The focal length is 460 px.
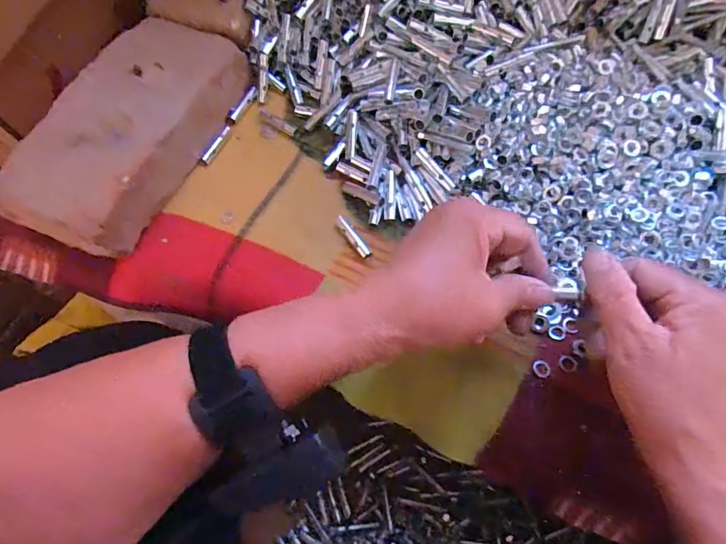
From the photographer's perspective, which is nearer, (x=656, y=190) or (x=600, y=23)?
(x=656, y=190)

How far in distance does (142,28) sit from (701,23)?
1.774 feet

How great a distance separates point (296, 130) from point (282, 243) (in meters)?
0.12

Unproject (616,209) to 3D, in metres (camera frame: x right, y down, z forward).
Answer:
(0.193, -0.048, 0.349)

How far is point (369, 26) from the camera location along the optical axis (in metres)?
0.44

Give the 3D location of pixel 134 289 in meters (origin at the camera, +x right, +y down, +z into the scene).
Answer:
(-0.197, 0.015, 0.396)

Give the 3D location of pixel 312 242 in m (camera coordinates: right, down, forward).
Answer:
(-0.043, -0.025, 0.391)

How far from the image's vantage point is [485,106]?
1.290 ft

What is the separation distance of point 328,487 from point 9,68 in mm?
523

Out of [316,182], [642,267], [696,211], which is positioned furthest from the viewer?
[316,182]

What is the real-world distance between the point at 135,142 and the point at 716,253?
1.492ft

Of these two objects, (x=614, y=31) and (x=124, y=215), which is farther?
(x=614, y=31)

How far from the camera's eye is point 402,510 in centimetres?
52.2

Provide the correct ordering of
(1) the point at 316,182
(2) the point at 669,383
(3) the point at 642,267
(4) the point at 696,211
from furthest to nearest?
1. (1) the point at 316,182
2. (4) the point at 696,211
3. (3) the point at 642,267
4. (2) the point at 669,383

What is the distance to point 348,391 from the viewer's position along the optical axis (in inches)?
13.52

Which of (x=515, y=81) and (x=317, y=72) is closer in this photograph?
(x=515, y=81)

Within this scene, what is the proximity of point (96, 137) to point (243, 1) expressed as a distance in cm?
19.9

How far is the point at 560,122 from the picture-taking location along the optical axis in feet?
1.22

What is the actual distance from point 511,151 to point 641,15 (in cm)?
21.6

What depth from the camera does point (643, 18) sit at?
1.455ft

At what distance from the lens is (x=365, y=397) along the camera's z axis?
1.129ft

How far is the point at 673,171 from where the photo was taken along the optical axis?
34.6cm

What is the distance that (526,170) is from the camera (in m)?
0.38
